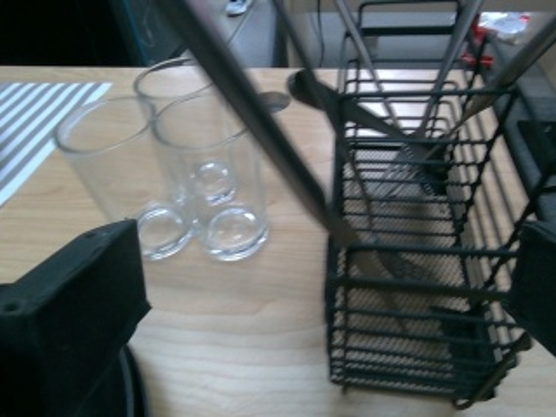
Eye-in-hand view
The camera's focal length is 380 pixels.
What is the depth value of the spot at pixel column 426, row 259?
About 27 centimeters from the camera.
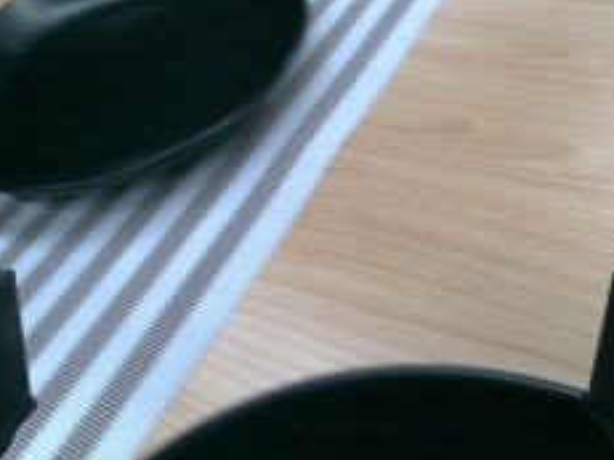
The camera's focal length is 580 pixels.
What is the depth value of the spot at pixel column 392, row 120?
About 27 centimeters from the camera.
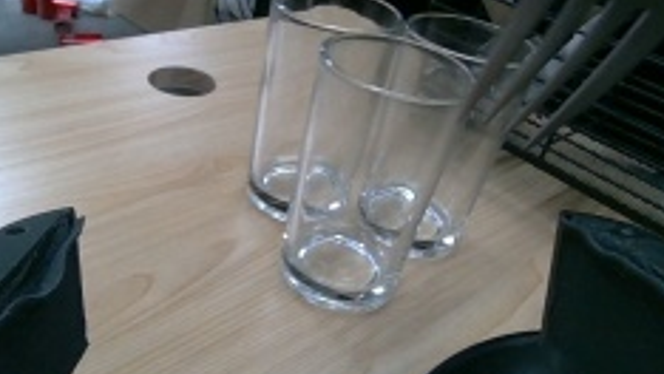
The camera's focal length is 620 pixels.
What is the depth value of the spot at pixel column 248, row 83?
About 46 centimeters from the camera.
